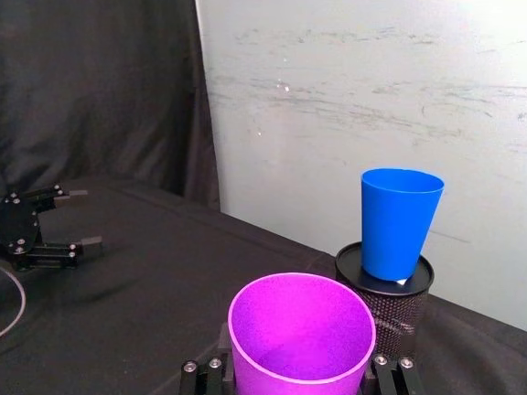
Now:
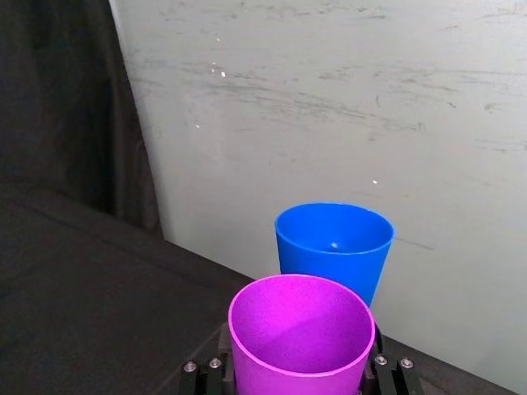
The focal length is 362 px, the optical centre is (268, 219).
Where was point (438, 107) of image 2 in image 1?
[477, 116]
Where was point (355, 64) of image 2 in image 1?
[405, 81]
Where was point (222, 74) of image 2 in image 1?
[286, 89]
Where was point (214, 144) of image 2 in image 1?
[273, 149]
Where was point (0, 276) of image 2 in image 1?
[115, 237]
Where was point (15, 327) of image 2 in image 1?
[135, 270]
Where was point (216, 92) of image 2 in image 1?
[279, 104]
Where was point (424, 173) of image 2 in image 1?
[462, 173]
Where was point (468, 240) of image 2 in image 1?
[502, 234]
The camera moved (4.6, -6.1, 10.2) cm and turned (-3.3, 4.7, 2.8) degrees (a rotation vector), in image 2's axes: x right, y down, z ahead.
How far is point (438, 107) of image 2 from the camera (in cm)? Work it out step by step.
Same point in image 1: (477, 116)
Lens distortion: small
Without the rotation = (477, 116) rotated by (3.3, -4.7, -2.8) degrees = (437, 89)
Shift in y = 89 - 107 = -18 px
Pixels from centre = 89 - 219 = -130 px
Depth = (focal length · move down - pixels from centre · move ahead) / shift = (362 · (-6.1) - (-130) · 10.2) / (-18) = (-2208.2 - (-1326)) / (-18) = -882.2 / (-18) = 49.0 cm
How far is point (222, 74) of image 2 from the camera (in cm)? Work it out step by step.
Same point in image 1: (286, 89)
Lens distortion: small
Without the rotation = (286, 89) rotated by (3.3, -4.7, -2.8) degrees = (249, 65)
Shift in x = 249 - 222 = 27 px
Pixels from centre = 249 - 268 = -19 px
Depth = (focal length · move right - pixels from centre · move ahead) / shift = (362 · 4.6 - (-19) · 10.2) / 27 = (1665.2 - (-193.8)) / 27 = 1859 / 27 = 68.9 cm
